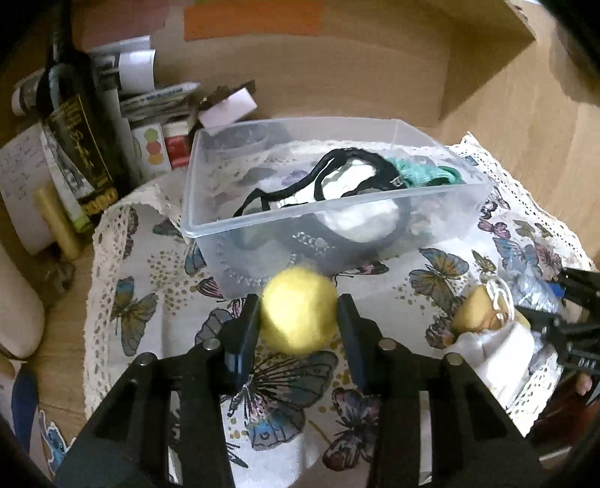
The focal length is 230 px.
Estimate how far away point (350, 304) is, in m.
0.107
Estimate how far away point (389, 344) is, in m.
0.074
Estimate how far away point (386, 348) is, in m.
0.073
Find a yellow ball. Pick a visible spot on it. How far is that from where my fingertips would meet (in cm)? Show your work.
Where the fingertips would meet: pixel (299, 302), depth ≈ 13.1 cm
Yellow ball: pixel (297, 308), depth ≈ 10.6 cm
Forward = object depth - fingertip depth = 10.6 - 13.1 = -2.5 cm
Right of the fingertips ≈ -0.1 cm
Down from the fingertips ≈ -0.4 cm
Straight-line distance = sqrt(forward^2 + right^2 + down^2) = sqrt((-2.5)^2 + (-0.1)^2 + (-0.4)^2) = 2.5 cm
